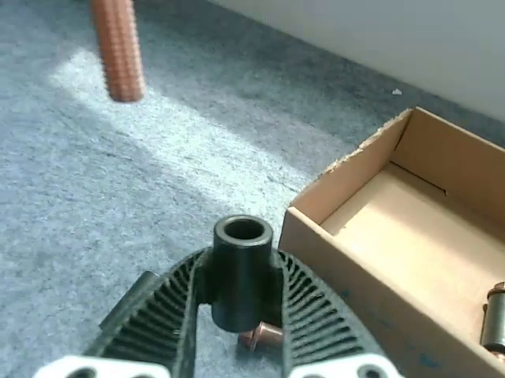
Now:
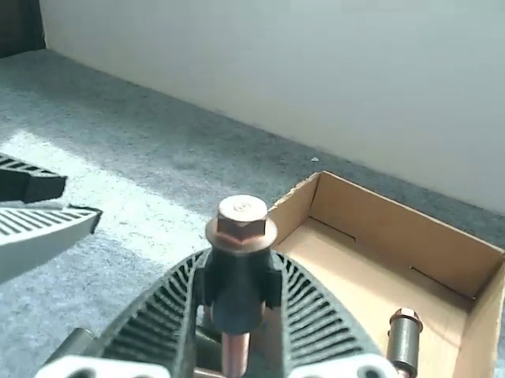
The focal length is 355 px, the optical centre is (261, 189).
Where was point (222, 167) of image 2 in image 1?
[291, 98]
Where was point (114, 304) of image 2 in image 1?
[182, 247]
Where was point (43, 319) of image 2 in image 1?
[113, 257]
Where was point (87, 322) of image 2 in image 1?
[157, 263]
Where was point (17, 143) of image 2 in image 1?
[78, 64]
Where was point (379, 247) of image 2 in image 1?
[473, 204]
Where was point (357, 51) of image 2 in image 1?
out of view
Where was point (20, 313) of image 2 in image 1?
[91, 249]
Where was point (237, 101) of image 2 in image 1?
[310, 18]
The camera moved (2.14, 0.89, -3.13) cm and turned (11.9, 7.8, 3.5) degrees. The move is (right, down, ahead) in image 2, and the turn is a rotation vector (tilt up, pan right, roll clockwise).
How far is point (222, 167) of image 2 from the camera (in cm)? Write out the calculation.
In image 1: (291, 98)
Lens distortion: small
With the camera's turn undone = (291, 98) rotated by (-11.9, -7.8, -3.5) degrees = (239, 174)
Parallax in x = 239 - 222 = 17 px
Pixels from centre = 239 - 261 = -22 px
Depth = (focal length · move right - pixels from centre · move ahead) / parallax = (355 · 2.14 - (-22) · (-3.13)) / 17 = (759.7 - 68.86) / 17 = 690.84 / 17 = 40.6 cm
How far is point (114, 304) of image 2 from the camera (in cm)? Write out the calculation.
In image 1: (182, 247)
Lens distortion: small
With the camera's turn undone = (182, 247) rotated by (-11.9, -7.8, -3.5) degrees = (129, 338)
Parallax in y = 338 - 304 = 34 px
Pixels from centre = 338 - 189 = 149 px
Depth = (focal length · move down - pixels from centre · move ahead) / parallax = (355 · 0.89 - 149 · (-3.13)) / 34 = (315.95 - (-466.37)) / 34 = 782.32 / 34 = 23.0 cm
